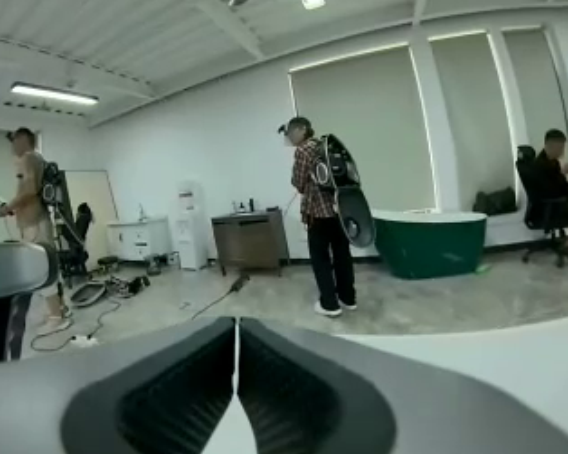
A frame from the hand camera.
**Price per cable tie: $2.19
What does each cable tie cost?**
$2.19

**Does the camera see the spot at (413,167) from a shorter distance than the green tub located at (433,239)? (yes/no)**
no

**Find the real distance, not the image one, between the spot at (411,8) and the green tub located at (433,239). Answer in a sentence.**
The spot at (411,8) and the green tub located at (433,239) sit about 8.4 feet from each other.

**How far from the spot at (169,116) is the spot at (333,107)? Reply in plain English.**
Straight-line distance, the spot at (333,107) to the spot at (169,116): 8.5 feet.

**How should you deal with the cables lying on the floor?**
Lift them gently without yanking, and keep them from snagging or tripping anyone.

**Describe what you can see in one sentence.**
Past the gripper's jaws is a white-walled room with two standing people wearing backpack-like gear, a seated person at the right, a green bathtub, a dark wooden cabinet, a water dispenser and cables on the floor.

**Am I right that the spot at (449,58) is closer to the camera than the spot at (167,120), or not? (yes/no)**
yes

